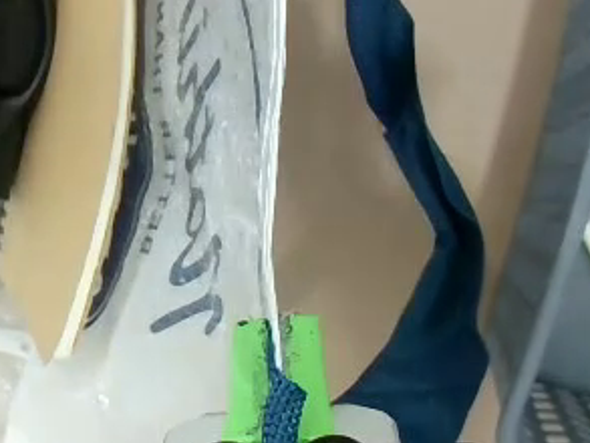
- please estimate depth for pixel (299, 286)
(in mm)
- 319 millimetres
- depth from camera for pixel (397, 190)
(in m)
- 0.320 metres
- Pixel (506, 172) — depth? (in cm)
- 31.4 centimetres
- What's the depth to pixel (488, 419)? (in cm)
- 31.4 centimetres
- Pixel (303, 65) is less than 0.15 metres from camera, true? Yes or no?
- no
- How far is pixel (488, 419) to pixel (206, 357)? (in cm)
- 19.7 centimetres
